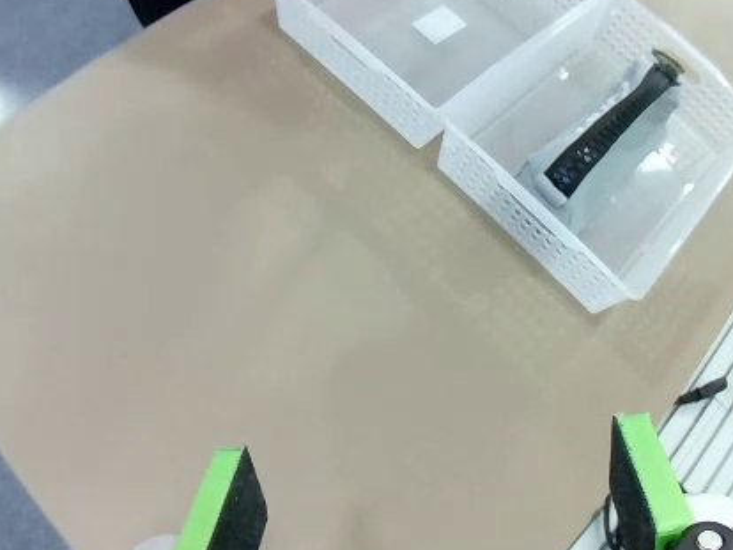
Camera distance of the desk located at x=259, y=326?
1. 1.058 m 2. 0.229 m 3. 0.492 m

3. 0.492 m

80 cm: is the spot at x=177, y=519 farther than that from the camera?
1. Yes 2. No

2. No

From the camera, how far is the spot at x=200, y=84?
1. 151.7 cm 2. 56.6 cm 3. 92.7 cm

2. 56.6 cm

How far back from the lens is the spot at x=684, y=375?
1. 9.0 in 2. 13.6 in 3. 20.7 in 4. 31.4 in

3. 20.7 in

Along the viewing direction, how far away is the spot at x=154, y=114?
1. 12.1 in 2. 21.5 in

2. 21.5 in

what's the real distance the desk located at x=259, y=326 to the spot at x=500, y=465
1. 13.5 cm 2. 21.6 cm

2. 21.6 cm

